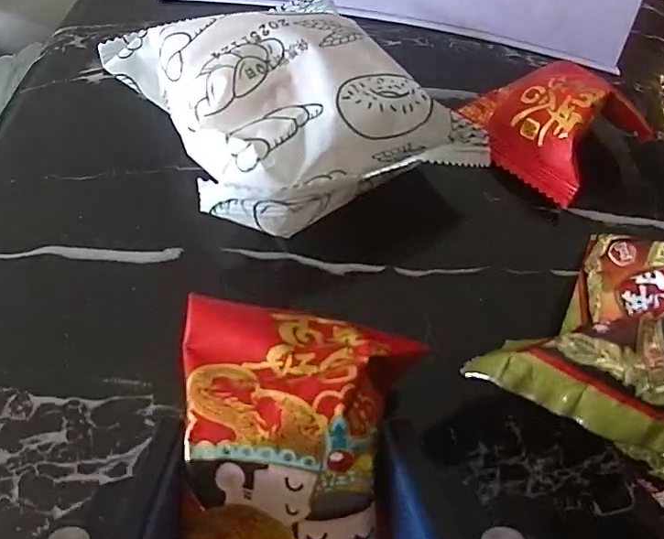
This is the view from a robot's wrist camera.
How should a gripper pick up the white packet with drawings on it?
Close on it gently so the wrapper doesn't burst and whatever is inside isn't crushed.
How far does the camera sit from the small red packet at (552,120), in mm? Return JSON.
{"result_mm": 174}
Estimate the camera's range to the white bread packet at (287,111). (in mm) Return JSON.
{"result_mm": 144}
Estimate how far the black marbled table at (30,266) lies from the small red packet at (552,120) in the physical scene. (in mm) Return JSON.
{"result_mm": 173}
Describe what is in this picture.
Several wrapped packets, including a white one with line drawings, two red and gold ones and some green and red packaging, lie on a black marbled surface.
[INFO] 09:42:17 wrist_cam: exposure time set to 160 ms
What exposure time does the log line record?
The log line records an exposure time of 160 ms.
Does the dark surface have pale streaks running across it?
Yes, pale veins run across the dark surface.
Is the black marbled table at (30,266) less than 68 millimeters away from where the picture was taken? Return JSON.
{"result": false}
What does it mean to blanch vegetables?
Boil them briefly, then cool them in iced water.
